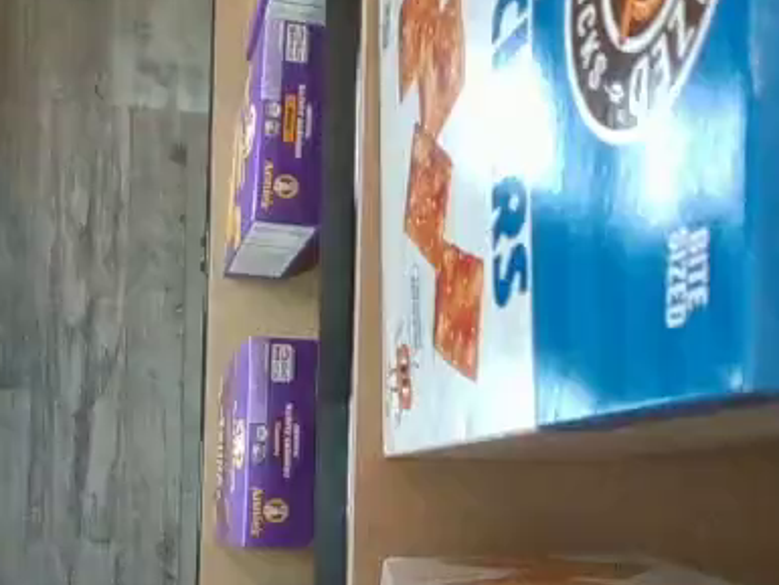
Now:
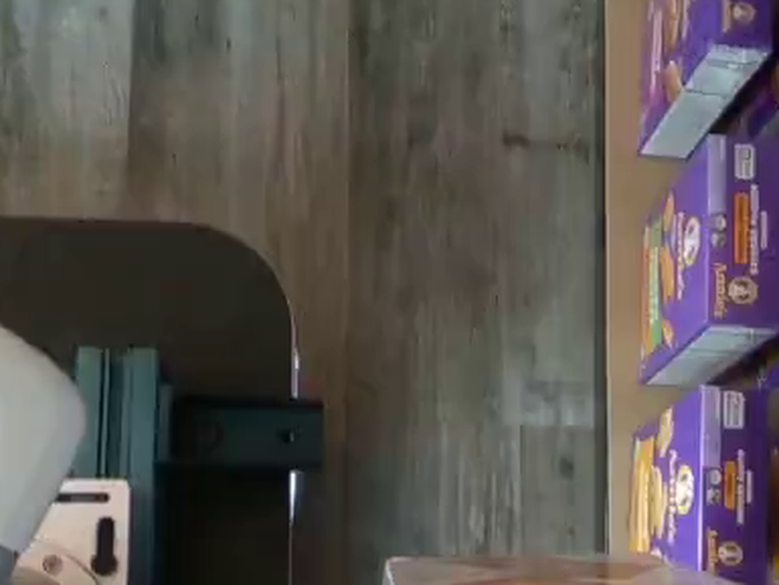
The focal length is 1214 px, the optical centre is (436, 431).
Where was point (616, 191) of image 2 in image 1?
out of view
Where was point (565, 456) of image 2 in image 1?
[177, 141]
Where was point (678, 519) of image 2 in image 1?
[246, 162]
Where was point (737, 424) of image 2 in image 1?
[299, 57]
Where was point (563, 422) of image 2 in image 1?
[175, 105]
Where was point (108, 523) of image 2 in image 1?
out of view
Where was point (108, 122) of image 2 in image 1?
out of view
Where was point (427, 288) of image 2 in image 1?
out of view
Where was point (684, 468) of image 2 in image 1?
[252, 109]
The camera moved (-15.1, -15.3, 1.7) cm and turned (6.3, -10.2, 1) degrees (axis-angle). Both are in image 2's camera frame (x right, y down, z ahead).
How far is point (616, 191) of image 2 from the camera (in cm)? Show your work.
Match in image 1: out of view, so can't triangulate
Depth ≈ 107.3 cm
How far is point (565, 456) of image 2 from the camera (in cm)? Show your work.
Match in image 1: (177, 141)
Lens distortion: small
Without the rotation = (177, 141) rotated by (-6.3, 10.2, -1) degrees = (396, 287)
Shift in x = 396 − 565 = -169 px
Pixels from centre = 396 − 436 = -40 px
Depth = (focal length × move right − pixels from centre × move ahead) ÷ shift = (1214 × (-15.1) − (-40) × 1.7) ÷ (-169) = (-18331.4 − (-68)) ÷ (-169) = -18263.4 ÷ (-169) = 108.1 cm
